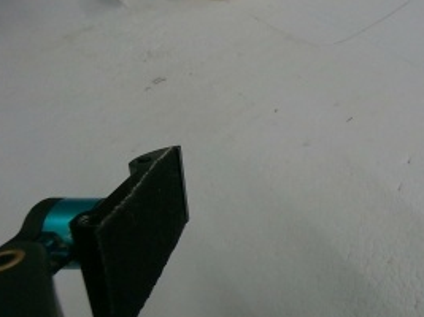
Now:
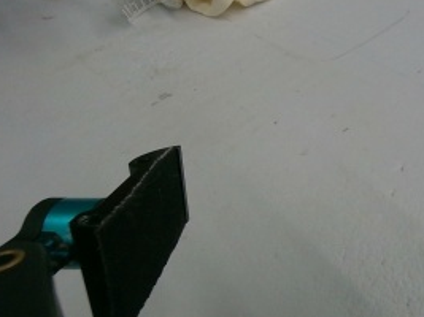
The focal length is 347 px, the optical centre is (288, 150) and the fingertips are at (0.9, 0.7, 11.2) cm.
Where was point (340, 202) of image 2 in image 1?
[345, 196]
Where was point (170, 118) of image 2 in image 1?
[165, 104]
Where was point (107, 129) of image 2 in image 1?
[98, 115]
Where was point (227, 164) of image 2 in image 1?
[226, 154]
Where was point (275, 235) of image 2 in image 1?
[276, 231]
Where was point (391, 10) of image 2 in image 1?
out of view
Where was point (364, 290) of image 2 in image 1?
[370, 291]
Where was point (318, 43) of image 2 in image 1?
[320, 27]
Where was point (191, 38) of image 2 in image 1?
[186, 19]
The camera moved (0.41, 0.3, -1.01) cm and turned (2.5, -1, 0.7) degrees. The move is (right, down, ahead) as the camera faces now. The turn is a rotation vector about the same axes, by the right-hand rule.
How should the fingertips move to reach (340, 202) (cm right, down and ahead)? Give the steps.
In image 1: (345, 196)
Lens distortion: small
Corrected for the turn = (345, 196) rotated by (-2.5, 1, -0.7) degrees = (352, 211)
Shift in x = 352 - 340 = 12 px
Pixels from centre = 352 - 288 = 64 px
Depth = (focal length * move right - pixels from centre * move ahead) / shift = (347 * 0.41 - 64 * (-1.01)) / 12 = (142.27 - (-64.64)) / 12 = 206.91 / 12 = 17.2 cm
Right of the camera = (x - centre x) * depth / focal length = (340 - 288) * 17.2 / 347 = 2.6 cm
Down from the camera = (y - centre y) * depth / focal length = (202 - 150) * 17.2 / 347 = 2.6 cm
From the fingertips = (right, down, depth) - fingertips = (2.6, 2.6, 17.2) - (0.9, 0.7, 11.2) = (1.7, 1.9, 6.0) cm
If I closed now, would that point be between the fingertips? no
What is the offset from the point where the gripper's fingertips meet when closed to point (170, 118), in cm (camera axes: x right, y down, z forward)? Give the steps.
In image 1: (165, 104)
Lens distortion: small
Corrected for the turn = (165, 104) rotated by (-2.5, 1, -0.7) degrees = (172, 121)
Shift in y = 121 - 118 = 3 px, too small to triangulate
Estimated depth ~ 22.1 cm
Right of the camera = (x - centre x) * depth / focal length = (170 - 288) * 22.1 / 347 = -7.5 cm
Down from the camera = (y - centre y) * depth / focal length = (118 - 150) * 22.1 / 347 = -2.0 cm
From the fingertips = (right, down, depth) - fingertips = (-7.5, -2.0, 22.1) - (0.9, 0.7, 11.2) = (-8.4, -2.7, 10.9) cm
If I closed now, would that point be between the fingertips? no
